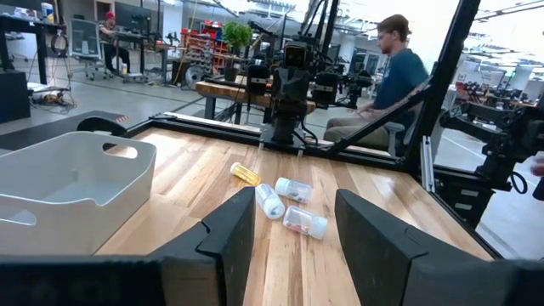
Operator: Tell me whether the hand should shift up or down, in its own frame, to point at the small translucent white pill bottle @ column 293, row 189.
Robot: down
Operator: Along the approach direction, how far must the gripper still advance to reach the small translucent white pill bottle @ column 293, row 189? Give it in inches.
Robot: 14.2 inches
